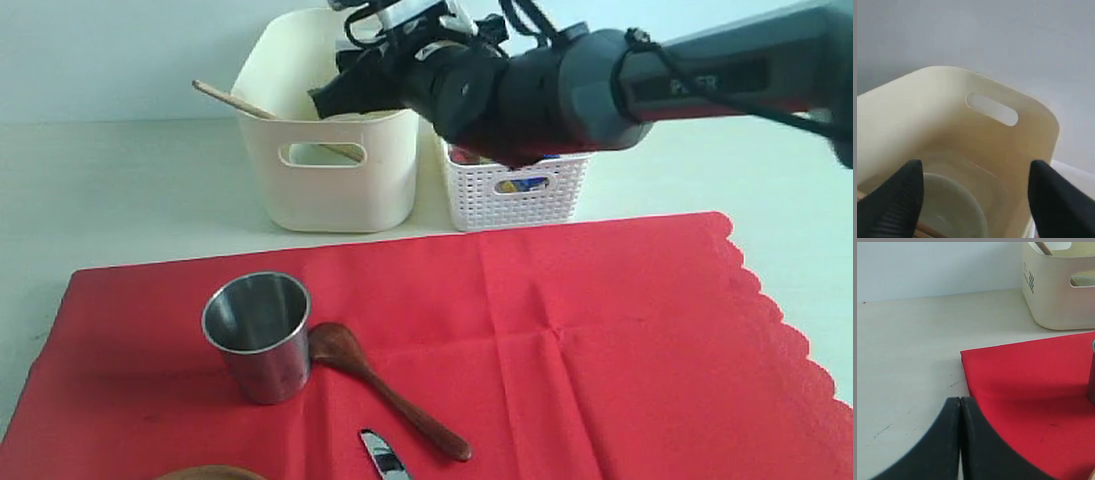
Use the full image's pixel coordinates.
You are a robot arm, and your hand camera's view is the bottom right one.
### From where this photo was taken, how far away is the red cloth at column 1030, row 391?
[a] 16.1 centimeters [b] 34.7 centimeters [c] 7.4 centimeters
b

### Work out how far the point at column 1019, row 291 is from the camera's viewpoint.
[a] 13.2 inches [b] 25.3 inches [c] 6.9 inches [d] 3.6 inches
b

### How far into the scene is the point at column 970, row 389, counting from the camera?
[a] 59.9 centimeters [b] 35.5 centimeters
b

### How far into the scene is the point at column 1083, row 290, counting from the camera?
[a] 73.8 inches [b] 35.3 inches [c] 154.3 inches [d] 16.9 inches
d

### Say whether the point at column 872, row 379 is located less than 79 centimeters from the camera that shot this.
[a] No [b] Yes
b

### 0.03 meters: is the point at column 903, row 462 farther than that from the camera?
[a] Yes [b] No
a

